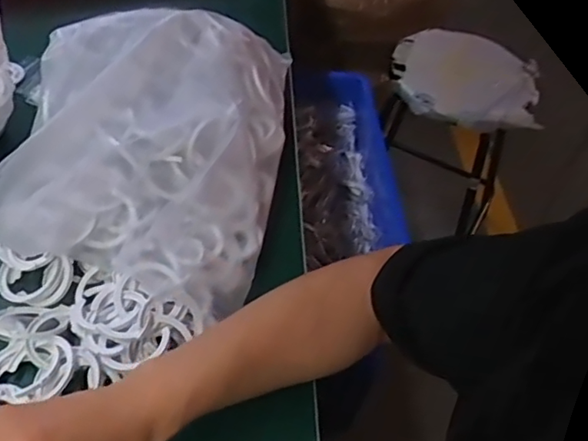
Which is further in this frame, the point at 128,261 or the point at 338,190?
the point at 338,190

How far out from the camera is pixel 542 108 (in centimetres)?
101.4

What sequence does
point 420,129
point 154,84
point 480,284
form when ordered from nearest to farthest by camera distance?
point 480,284, point 154,84, point 420,129

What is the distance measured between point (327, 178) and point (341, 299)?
1.894 feet

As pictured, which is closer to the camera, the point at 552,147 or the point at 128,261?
the point at 128,261

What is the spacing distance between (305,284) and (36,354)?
201 mm

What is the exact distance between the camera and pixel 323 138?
1.084 meters

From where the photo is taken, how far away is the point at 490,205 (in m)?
1.345

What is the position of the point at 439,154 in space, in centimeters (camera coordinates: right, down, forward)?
(35.3, -16.1, 140.3)

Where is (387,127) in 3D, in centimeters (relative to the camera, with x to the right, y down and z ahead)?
(23.3, -23.0, 143.4)

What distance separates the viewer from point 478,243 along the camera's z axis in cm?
37.9

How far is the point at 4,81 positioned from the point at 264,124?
23.6 cm

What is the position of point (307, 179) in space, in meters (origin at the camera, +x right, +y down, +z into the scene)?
(0.023, -0.073, 1.025)

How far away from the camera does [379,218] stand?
3.130ft

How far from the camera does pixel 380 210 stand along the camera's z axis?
0.968 meters

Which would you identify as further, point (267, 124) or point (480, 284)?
point (267, 124)

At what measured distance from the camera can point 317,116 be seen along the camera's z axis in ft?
3.550

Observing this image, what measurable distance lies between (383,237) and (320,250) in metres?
0.104

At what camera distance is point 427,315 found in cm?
38.3

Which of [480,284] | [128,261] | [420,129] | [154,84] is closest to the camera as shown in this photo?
[480,284]

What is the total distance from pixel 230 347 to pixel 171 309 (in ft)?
0.274

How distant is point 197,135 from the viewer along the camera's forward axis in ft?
1.577

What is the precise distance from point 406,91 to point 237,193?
629 mm
